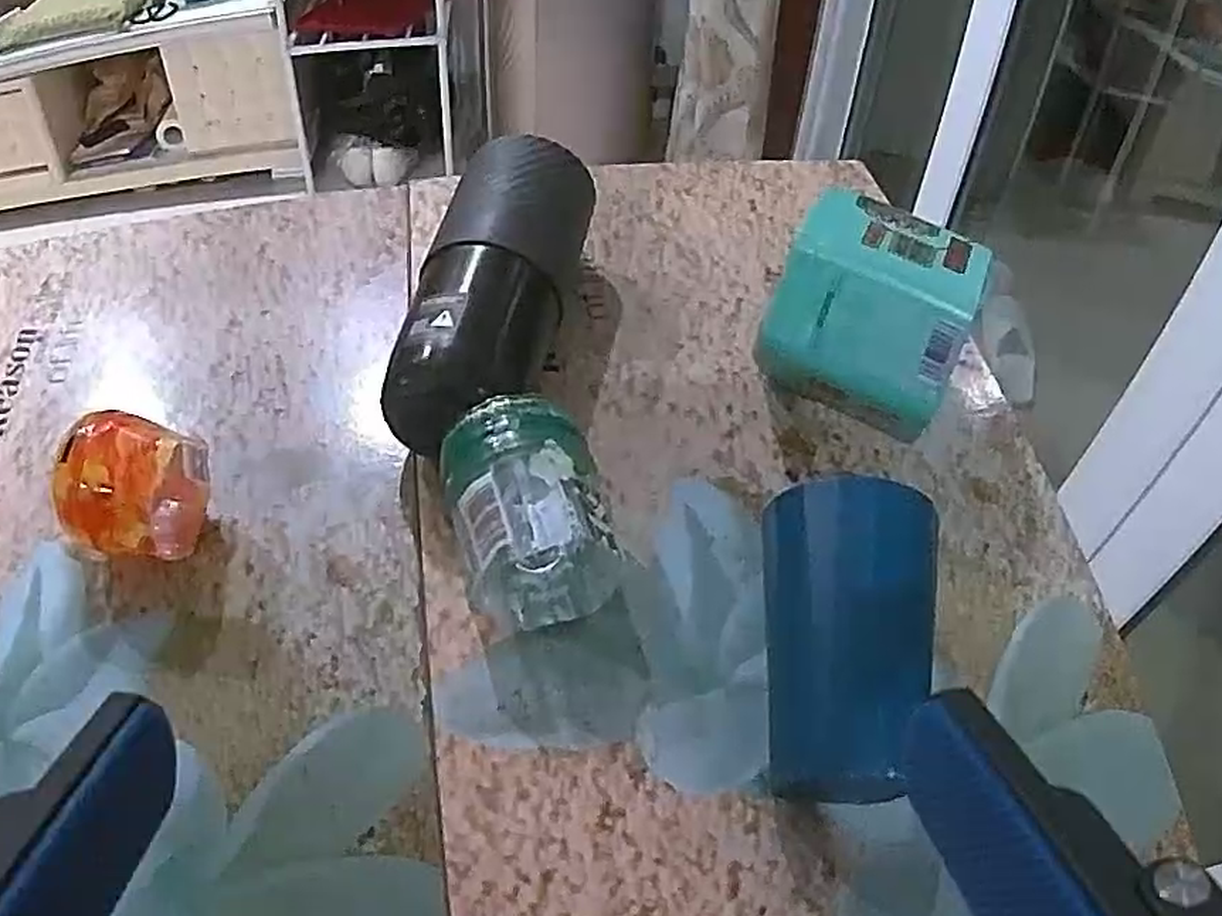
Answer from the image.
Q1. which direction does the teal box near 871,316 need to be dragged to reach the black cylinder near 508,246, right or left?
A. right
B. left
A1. B

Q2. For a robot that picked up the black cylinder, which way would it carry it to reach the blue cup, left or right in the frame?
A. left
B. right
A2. B

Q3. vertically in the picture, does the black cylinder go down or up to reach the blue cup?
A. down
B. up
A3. A

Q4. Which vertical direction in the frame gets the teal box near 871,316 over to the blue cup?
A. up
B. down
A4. B

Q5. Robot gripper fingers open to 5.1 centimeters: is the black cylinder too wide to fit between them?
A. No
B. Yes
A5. B

